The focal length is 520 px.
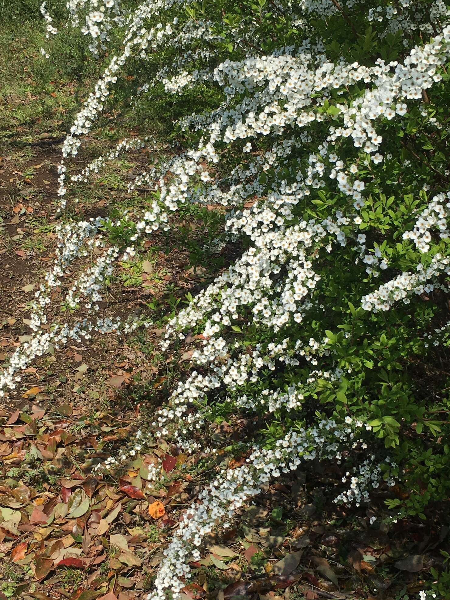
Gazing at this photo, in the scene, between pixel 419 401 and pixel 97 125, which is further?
pixel 97 125

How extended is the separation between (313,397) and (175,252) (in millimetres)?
2866

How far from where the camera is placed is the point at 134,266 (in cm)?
516

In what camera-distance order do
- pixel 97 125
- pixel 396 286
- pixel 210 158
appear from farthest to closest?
pixel 97 125 → pixel 210 158 → pixel 396 286

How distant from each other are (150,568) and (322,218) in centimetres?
226

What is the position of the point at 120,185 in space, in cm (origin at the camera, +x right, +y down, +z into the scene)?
(-121, -132, 598)

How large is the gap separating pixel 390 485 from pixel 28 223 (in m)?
4.49

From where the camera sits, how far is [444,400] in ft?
8.38

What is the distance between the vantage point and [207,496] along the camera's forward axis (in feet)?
9.82

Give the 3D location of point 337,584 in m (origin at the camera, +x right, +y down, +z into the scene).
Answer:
(0.62, 1.57, 2.87)

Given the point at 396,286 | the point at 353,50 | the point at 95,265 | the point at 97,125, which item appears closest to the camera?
the point at 396,286

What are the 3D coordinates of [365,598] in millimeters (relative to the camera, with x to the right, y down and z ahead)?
(746, 1590, 2772)

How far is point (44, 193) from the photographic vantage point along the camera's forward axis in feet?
19.6

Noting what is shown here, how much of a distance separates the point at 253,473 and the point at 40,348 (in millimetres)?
1712

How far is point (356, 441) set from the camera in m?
3.00

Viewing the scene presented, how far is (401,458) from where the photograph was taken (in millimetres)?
2648

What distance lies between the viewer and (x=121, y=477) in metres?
3.56

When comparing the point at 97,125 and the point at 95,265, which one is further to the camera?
the point at 97,125

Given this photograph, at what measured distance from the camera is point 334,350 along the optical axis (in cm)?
261

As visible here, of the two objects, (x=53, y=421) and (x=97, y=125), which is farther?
(x=97, y=125)

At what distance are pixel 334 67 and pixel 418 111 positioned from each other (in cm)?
55

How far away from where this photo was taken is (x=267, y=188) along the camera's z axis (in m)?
3.20

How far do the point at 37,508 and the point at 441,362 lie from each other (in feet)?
8.81
